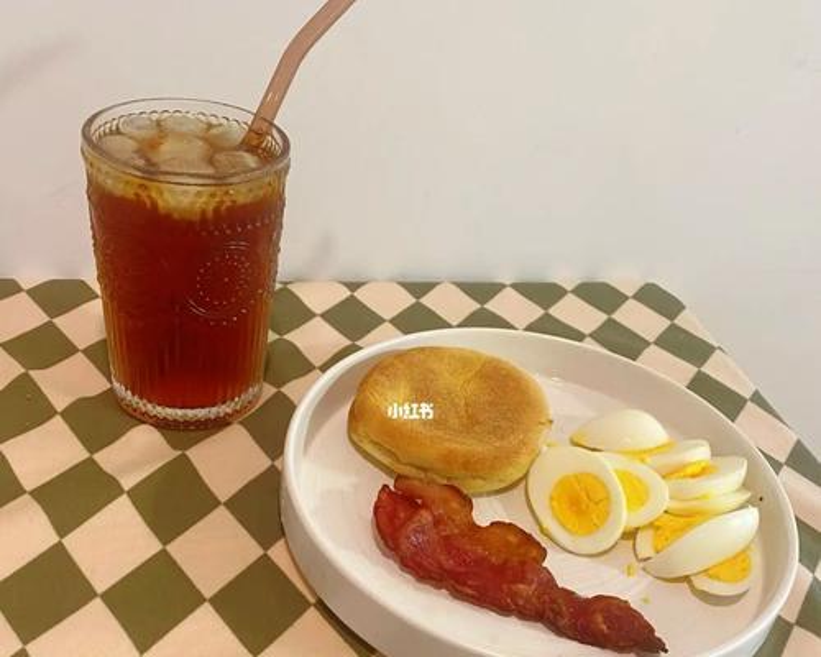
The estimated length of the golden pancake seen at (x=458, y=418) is 8.6 centimeters.
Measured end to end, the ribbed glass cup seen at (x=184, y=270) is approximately 14.3 centimeters.
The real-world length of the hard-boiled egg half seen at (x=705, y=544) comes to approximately 5.0 centimeters.
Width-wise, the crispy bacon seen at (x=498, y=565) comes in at 3.3 centimeters.
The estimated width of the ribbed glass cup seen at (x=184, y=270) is 7.8 centimeters.
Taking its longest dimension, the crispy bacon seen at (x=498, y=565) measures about 13.0 centimeters.
